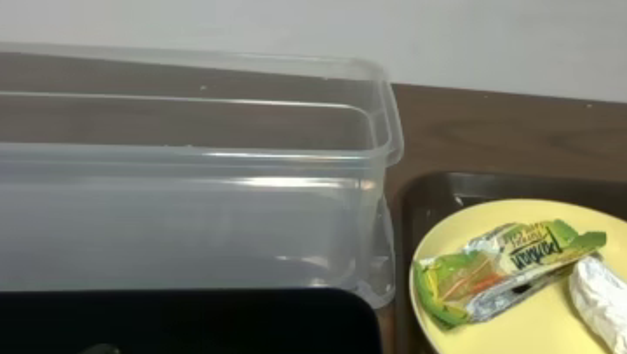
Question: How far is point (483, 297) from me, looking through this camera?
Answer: approx. 311 mm

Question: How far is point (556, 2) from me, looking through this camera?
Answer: approx. 534 mm

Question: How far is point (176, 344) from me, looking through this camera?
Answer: approx. 295 mm

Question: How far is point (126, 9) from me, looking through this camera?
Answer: approx. 592 mm

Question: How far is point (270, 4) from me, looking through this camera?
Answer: approx. 572 mm

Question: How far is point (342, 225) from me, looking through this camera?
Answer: approx. 317 mm

